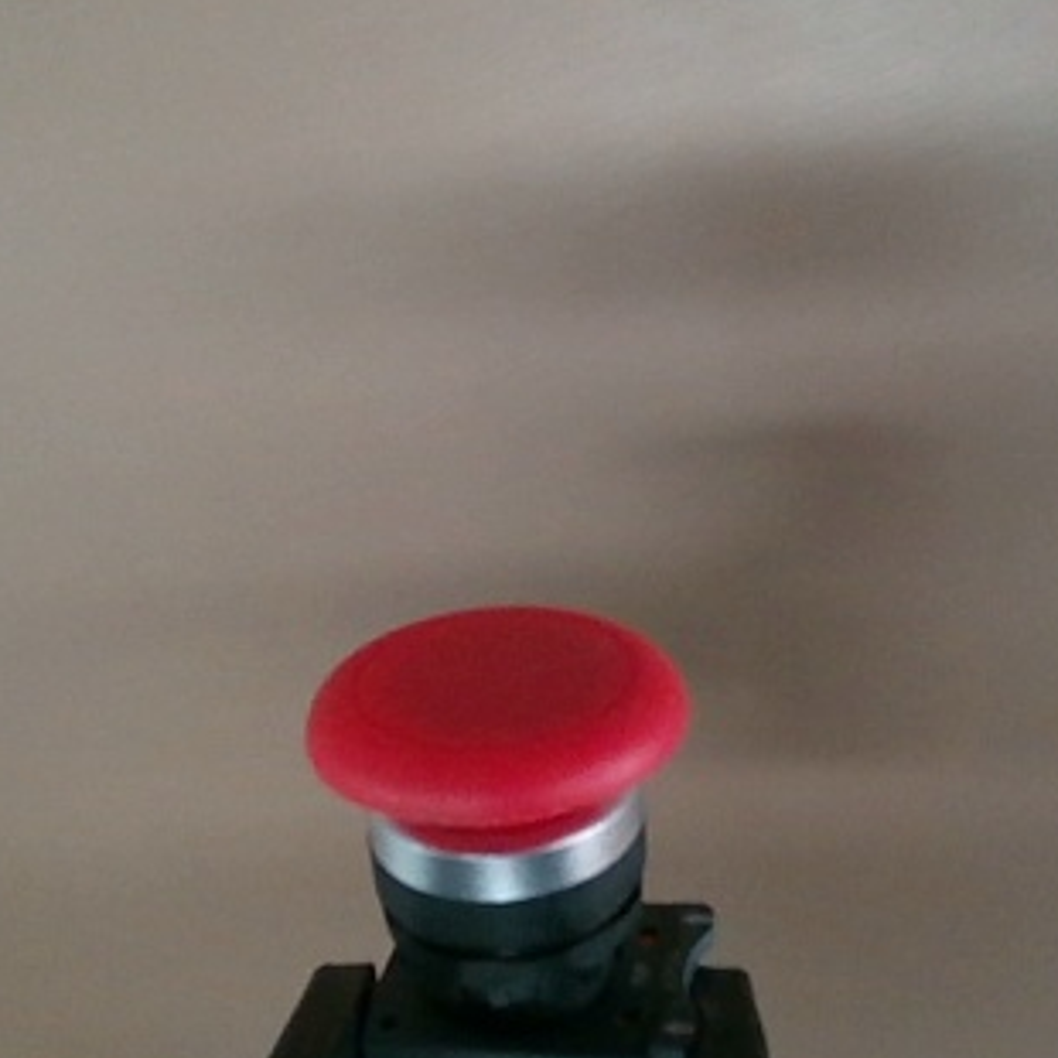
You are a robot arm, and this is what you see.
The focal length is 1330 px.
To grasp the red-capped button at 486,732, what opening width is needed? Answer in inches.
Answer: Around 1.5 inches, I'd say.
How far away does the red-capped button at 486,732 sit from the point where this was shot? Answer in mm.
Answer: Maybe 129 millimetres.
